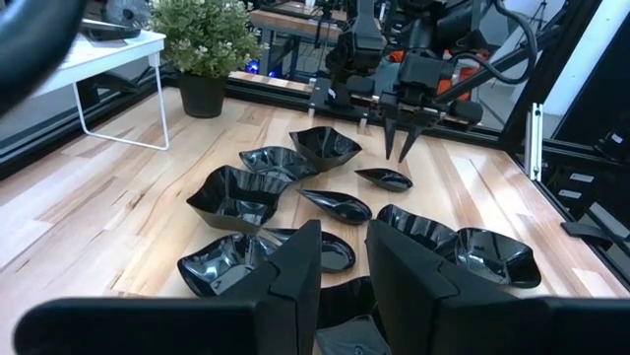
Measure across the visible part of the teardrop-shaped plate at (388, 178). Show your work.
Physical size ≈ 7.3 cm
Edges: (362, 169), (409, 187)
Apparent size = √((409 - 362)² + (187 - 169)²) = 50 px
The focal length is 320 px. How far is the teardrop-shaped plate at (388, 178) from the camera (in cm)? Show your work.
Depth = focal length · physical size / apparent size = 320 · 7.3 / 50 = 46.7 cm
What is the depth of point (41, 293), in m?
0.254
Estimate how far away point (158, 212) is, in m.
0.352
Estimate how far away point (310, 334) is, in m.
0.079
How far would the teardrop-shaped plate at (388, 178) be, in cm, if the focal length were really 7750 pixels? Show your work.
Depth = focal length · physical size / apparent size = 7750 · 7.3 / 50 = 1131.5 cm
